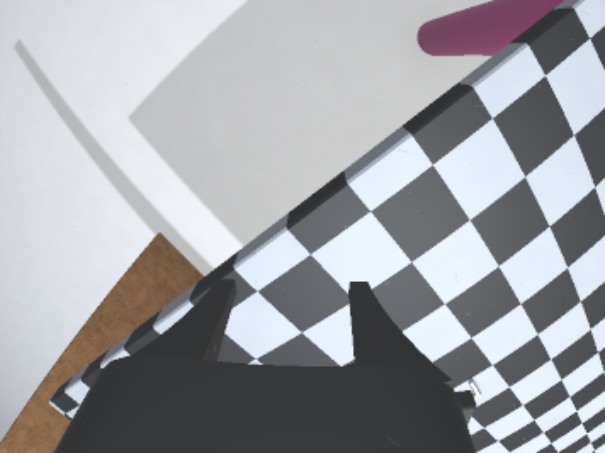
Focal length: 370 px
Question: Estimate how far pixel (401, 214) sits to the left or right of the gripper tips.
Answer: 6.7 cm to the right

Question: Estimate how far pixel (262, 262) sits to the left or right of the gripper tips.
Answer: 3.2 cm to the left

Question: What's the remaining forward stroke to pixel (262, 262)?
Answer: 12.3 cm

